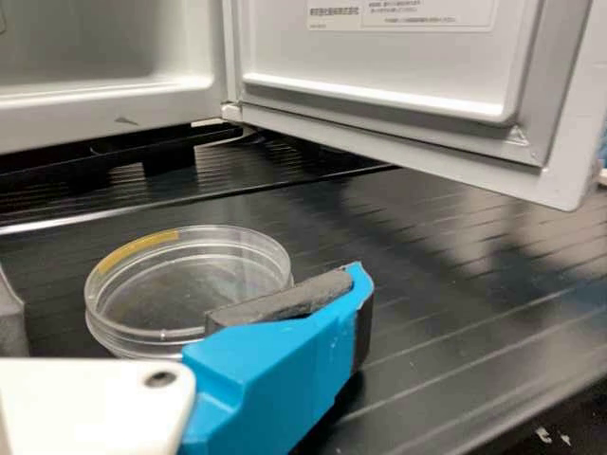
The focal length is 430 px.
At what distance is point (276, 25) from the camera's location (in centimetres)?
35.9

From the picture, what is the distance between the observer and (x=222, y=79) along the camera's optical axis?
441 mm

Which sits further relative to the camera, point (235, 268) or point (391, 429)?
point (235, 268)

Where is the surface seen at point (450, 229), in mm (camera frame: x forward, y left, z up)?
(295, -103, -4)

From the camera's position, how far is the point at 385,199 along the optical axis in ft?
1.131

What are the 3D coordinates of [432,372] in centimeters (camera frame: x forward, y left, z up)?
(17.4, -5.3, -6.0)

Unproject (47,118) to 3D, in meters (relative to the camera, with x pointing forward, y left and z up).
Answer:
(0.323, 0.190, 0.080)

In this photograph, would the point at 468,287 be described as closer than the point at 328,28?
Yes

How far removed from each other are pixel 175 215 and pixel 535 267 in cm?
24.1

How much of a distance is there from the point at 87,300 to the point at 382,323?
13.0cm

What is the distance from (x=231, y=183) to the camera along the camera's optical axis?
38.2 cm

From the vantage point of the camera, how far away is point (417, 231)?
0.292 meters

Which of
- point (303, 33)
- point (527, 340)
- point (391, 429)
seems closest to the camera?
point (391, 429)

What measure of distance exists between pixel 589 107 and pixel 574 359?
0.377 feet

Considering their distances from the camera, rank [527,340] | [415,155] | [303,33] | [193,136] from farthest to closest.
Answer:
[193,136], [303,33], [415,155], [527,340]

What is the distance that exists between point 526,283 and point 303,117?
213 mm

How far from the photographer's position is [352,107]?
311 millimetres

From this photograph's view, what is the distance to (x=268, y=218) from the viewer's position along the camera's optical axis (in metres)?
0.312

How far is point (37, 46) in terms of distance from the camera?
1.789 feet

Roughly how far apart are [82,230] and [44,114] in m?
0.101

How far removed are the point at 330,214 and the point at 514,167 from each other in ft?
0.420

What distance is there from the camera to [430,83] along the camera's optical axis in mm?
259

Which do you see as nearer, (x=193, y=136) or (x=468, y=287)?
(x=468, y=287)
